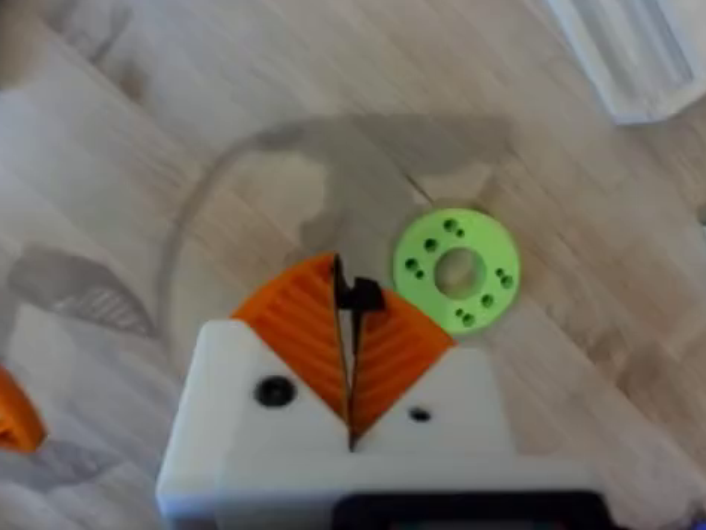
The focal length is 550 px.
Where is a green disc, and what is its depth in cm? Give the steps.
Pixel: (455, 230)
Edge pixels: (410, 227), (508, 305)
Size in pixels = sqrt((508 - 410)**2 + (305 - 227)**2) = 125 px
Actual size ~ 9.0 cm
Distance from the camera = focal length * actual size / size in pixels = 550 * 9.0 / 125 = 39.6 cm
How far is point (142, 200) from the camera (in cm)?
37.1
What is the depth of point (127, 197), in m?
0.370
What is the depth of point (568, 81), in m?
0.376
